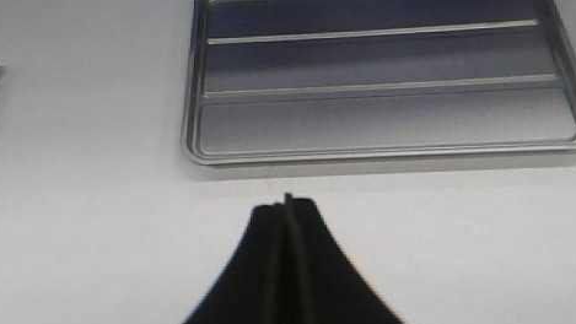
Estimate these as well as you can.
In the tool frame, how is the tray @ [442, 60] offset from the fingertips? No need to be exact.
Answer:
right: 10 centimetres / down: 5 centimetres / forward: 25 centimetres
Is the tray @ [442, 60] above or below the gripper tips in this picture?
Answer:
above
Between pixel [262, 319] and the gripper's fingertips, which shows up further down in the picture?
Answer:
pixel [262, 319]
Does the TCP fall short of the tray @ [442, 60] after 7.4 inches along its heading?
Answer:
yes
